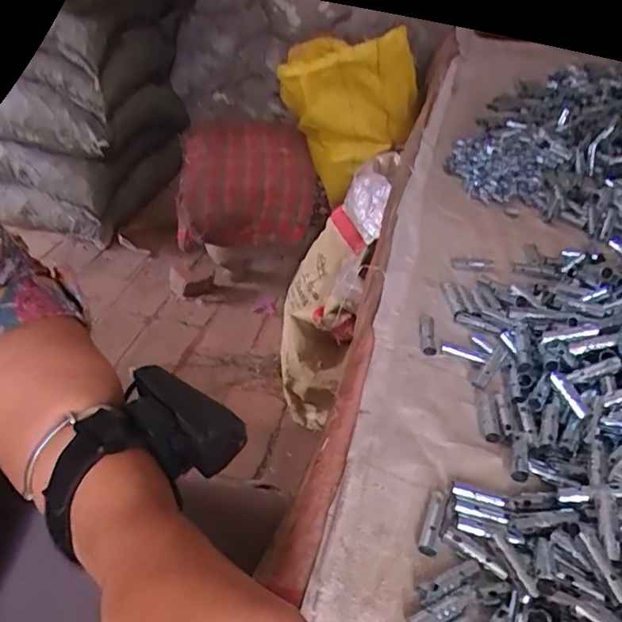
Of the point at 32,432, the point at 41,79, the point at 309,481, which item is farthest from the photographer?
the point at 41,79

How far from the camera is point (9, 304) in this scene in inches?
12.26

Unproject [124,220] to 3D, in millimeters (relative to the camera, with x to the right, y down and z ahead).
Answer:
(-401, -195, 1203)

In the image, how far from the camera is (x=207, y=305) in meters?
1.155

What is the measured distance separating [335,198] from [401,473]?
802mm

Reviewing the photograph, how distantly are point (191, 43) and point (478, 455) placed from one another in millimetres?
1118

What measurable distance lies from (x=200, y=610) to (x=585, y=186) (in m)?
0.624

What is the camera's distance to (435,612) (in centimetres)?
29.3

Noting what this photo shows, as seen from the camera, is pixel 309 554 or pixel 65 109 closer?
pixel 309 554

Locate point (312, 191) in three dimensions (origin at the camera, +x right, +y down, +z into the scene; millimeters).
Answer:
(2, -217, 1018)

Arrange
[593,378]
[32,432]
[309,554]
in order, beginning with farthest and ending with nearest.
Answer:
[593,378], [309,554], [32,432]

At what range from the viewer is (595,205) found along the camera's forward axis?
2.021 ft

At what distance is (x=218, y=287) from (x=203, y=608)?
99.2 centimetres

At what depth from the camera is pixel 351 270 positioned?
0.724 metres

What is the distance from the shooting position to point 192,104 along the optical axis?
4.225ft

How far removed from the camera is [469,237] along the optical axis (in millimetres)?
577

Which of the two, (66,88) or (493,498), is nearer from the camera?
(493,498)

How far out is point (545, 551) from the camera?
0.321 meters

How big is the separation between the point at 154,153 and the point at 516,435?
42.29 inches

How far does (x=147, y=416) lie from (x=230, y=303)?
882mm

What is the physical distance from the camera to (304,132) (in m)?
1.077

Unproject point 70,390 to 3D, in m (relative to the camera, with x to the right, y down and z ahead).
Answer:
(-0.125, 0.041, 0.291)

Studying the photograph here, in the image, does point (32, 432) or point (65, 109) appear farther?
point (65, 109)
